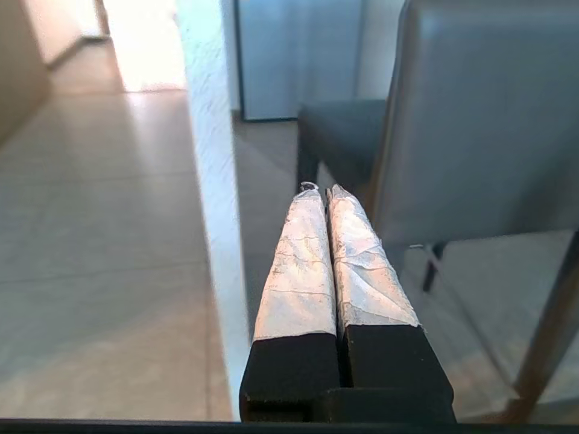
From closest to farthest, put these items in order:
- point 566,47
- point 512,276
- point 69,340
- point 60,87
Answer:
point 566,47 → point 69,340 → point 512,276 → point 60,87

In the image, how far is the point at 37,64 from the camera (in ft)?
7.72

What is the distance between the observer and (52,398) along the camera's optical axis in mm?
852

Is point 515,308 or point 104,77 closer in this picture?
point 515,308

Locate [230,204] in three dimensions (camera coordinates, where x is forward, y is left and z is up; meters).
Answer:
(0.439, 0.067, 0.015)

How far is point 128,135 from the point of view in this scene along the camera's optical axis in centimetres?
204.5

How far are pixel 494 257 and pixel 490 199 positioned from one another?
37.53 inches

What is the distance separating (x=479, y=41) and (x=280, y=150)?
1582mm

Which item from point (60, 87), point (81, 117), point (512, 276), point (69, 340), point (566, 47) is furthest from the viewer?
point (60, 87)

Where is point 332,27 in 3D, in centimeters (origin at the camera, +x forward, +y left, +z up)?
(192.4, -21.0, 93.5)

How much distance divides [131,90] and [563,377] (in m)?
2.74

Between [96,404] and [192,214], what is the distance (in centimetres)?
75.2

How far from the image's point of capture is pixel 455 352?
0.97 m

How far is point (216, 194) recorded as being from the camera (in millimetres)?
436

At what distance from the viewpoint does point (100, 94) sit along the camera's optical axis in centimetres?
255.6

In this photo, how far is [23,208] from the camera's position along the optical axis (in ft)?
4.84

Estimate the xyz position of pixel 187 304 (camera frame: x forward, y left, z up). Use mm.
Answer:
(1093, 286, -246)

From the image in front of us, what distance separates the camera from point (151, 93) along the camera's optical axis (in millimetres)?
2586

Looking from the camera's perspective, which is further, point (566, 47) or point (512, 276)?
point (512, 276)

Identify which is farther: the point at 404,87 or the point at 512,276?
the point at 512,276

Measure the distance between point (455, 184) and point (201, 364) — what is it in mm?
754

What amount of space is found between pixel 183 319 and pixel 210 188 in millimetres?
718

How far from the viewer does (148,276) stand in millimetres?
1177
